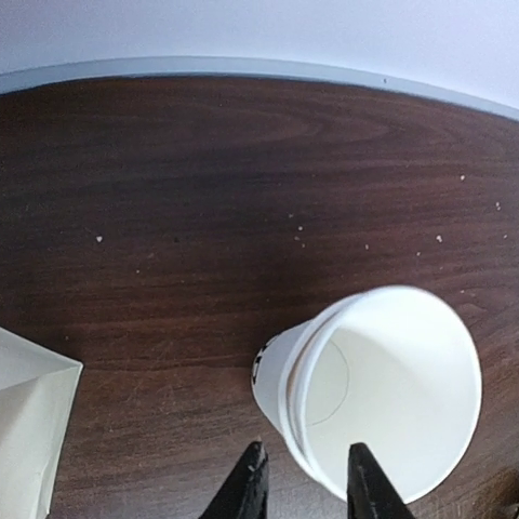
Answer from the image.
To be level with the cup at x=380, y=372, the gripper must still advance 9.9 centimetres.
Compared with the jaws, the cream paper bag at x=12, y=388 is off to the left.
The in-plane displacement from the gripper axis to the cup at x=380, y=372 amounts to 4.2 centimetres to the right and 5.2 centimetres down.
